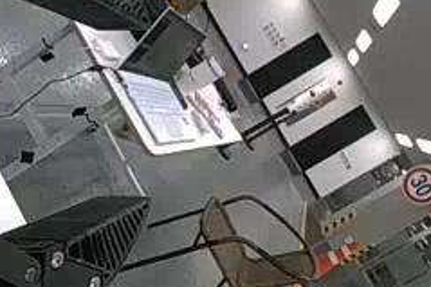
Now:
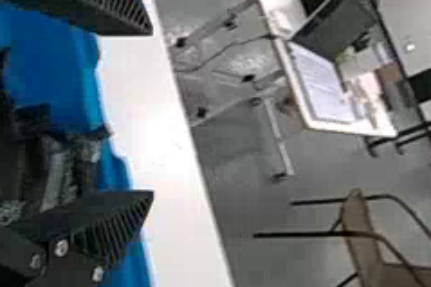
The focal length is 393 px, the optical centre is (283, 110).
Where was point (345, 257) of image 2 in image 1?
[212, 265]
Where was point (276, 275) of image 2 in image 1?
out of view
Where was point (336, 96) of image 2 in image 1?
[176, 115]
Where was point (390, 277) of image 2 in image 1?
[256, 272]
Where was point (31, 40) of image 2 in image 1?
out of view
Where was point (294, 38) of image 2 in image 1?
[124, 66]
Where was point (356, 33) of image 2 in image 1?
[187, 52]
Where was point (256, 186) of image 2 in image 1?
hidden
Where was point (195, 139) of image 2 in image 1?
[24, 184]
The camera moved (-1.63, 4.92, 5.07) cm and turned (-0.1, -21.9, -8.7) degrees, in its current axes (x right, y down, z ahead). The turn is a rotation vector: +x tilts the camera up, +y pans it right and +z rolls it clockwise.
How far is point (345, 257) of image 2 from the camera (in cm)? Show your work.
In image 1: (212, 265)
Lens distortion: small
With the camera's turn undone = (212, 265) rotated by (0.1, 21.9, 8.7) degrees = (341, 262)
Disparity in y = 262 - 257 = 5 px, too small to triangulate
Depth by eye: about 267.7 cm
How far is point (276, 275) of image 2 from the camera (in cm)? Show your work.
In image 1: out of view, so can't triangulate
Depth by eye: about 189.1 cm
